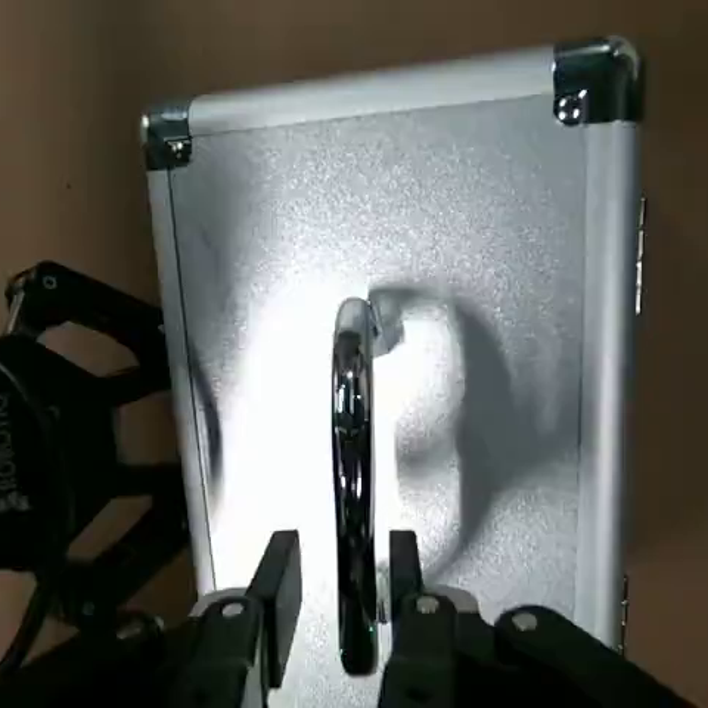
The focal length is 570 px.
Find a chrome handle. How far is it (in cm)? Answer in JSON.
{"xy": [351, 443], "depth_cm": 13.4}
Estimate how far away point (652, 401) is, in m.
0.305
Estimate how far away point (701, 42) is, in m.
0.266
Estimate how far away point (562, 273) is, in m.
0.156
